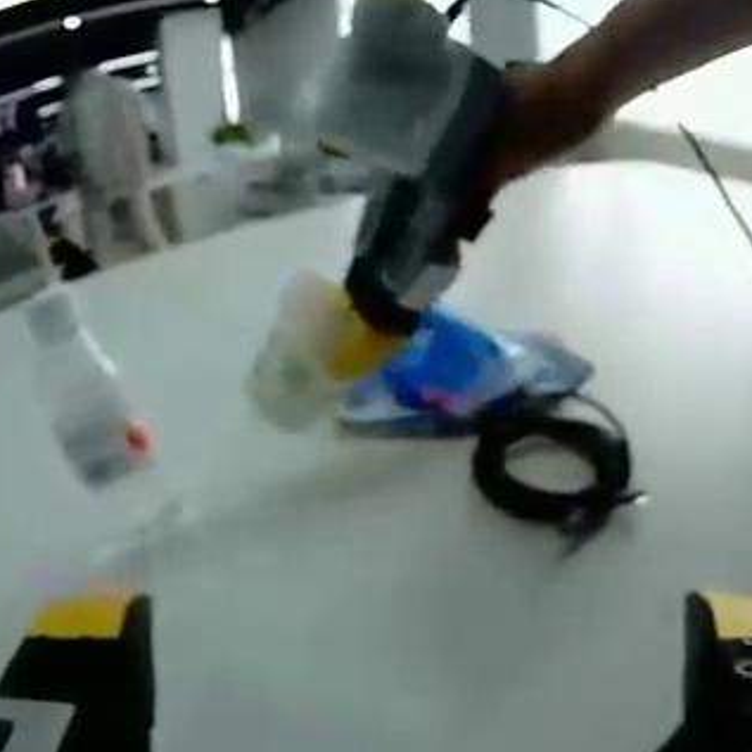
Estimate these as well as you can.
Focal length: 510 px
Which way should the gripper drift, right or left, to bump into the bottle at (84, 404)?
left
If a robot mixed up left and right and fetched what it thought was the left one of the bottle at (84, 404) and the cup in this image, which would it bring, the cup or the bottle at (84, 404)?
the cup
Considering only the blue packet at (468, 371) and the bottle at (84, 404), is the bottle at (84, 404) in the background or the foreground?
the foreground
In the picture, if the cup slid a little to the left, would the sideways gap between the cup and the blue packet at (468, 371) widen?
yes
